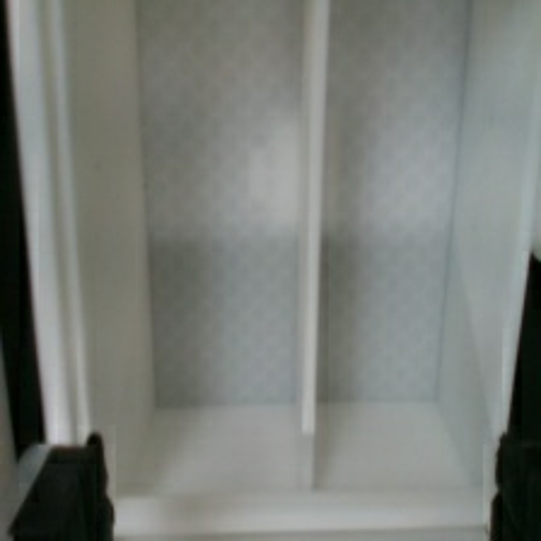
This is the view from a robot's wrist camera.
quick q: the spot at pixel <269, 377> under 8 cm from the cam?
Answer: nope
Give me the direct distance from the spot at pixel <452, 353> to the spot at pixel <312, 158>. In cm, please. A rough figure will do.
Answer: I get 8 cm.
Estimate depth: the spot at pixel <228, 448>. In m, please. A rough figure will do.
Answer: Close to 0.16 m.
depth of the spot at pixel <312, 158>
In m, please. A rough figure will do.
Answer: Maybe 0.15 m.
